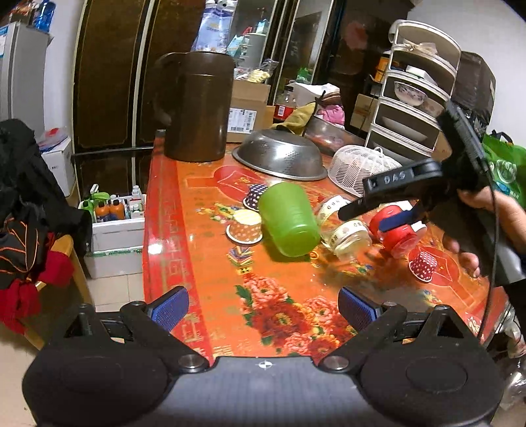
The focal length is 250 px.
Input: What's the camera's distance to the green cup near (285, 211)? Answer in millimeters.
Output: 290
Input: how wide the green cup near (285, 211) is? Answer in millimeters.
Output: 61
